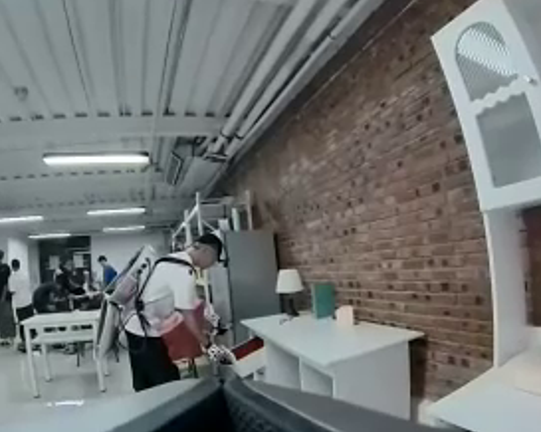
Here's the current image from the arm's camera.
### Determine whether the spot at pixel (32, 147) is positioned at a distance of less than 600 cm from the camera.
Yes.

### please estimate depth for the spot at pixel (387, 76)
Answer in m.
1.650 m.

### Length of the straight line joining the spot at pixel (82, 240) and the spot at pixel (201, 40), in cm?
338.7 cm.

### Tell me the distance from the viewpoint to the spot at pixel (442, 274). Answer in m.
1.389 m.

